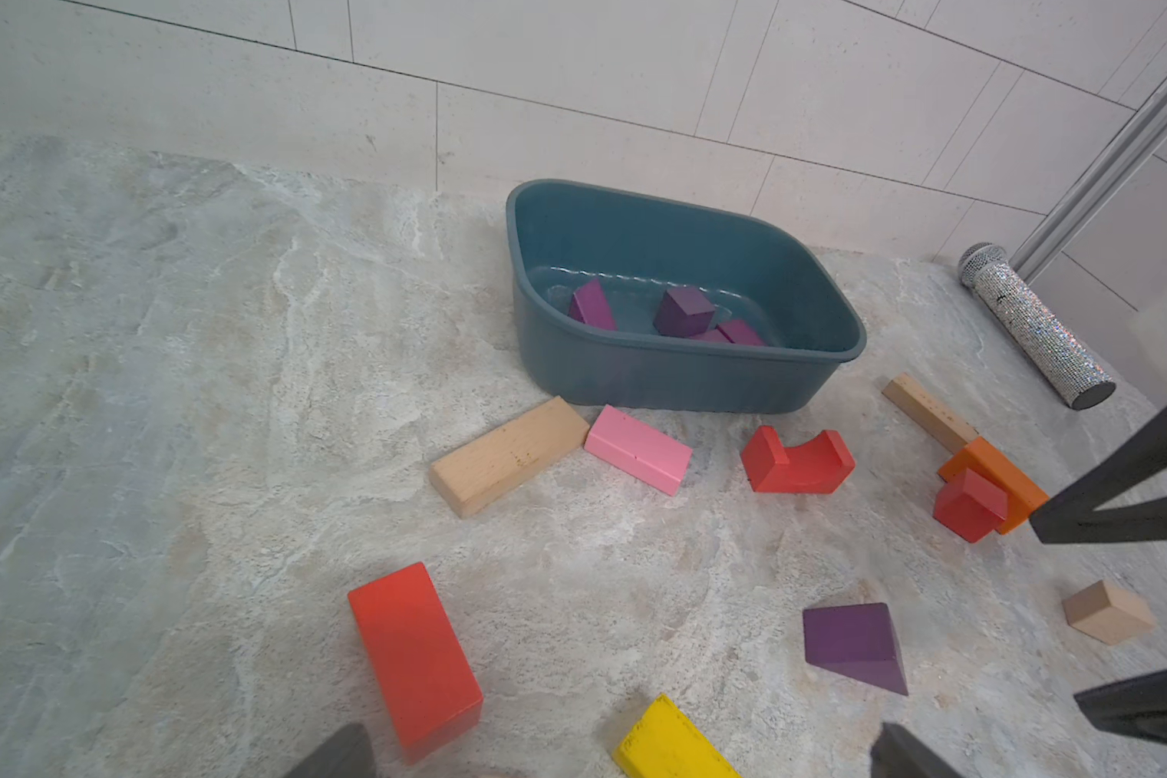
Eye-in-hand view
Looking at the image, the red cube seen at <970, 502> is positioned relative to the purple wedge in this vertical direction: up.
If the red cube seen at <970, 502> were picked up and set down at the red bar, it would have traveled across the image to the left.
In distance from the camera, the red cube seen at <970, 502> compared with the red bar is farther.
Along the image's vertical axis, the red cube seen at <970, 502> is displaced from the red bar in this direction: up.
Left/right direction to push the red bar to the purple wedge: right.
